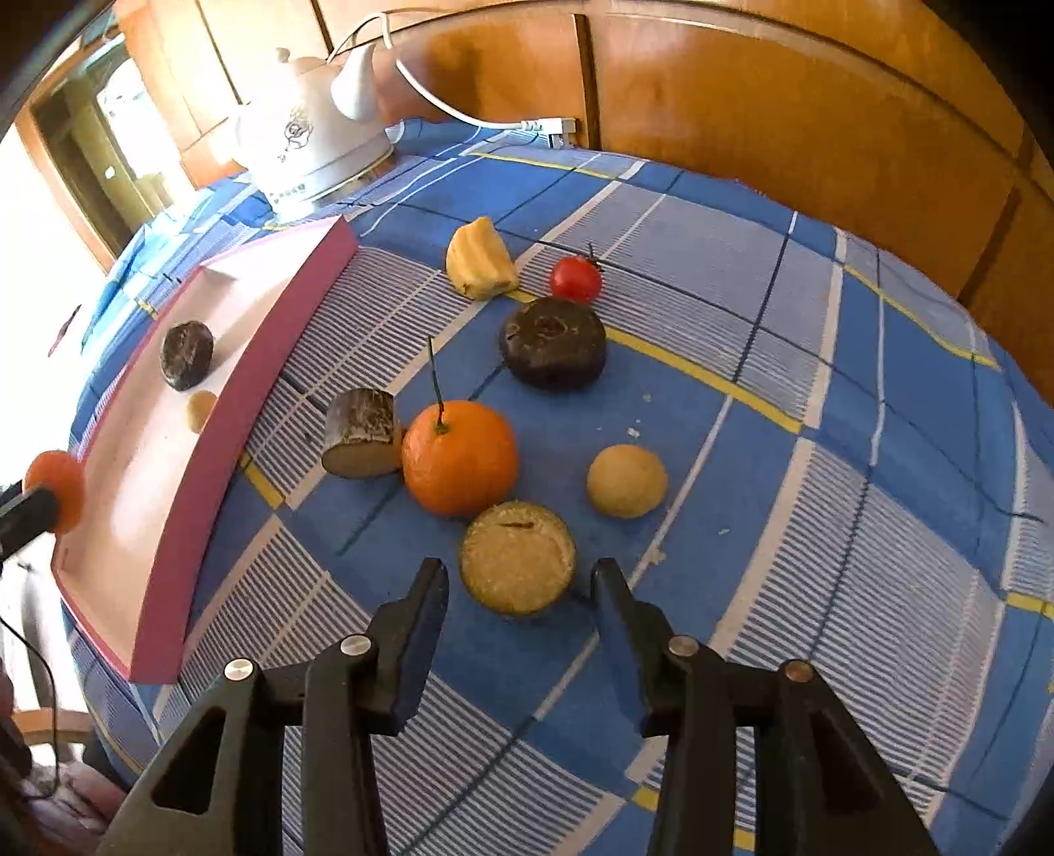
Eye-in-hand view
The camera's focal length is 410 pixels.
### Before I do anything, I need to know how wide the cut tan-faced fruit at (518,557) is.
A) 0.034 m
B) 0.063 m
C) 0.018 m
A) 0.034 m

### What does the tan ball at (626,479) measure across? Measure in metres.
0.028 m

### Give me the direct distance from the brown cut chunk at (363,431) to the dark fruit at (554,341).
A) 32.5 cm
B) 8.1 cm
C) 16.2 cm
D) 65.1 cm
B) 8.1 cm

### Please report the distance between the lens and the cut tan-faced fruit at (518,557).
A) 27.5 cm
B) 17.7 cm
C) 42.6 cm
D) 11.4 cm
D) 11.4 cm

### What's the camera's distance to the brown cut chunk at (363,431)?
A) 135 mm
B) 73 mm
A) 135 mm

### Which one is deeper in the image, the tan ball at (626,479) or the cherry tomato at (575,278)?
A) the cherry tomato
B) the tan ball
A) the cherry tomato

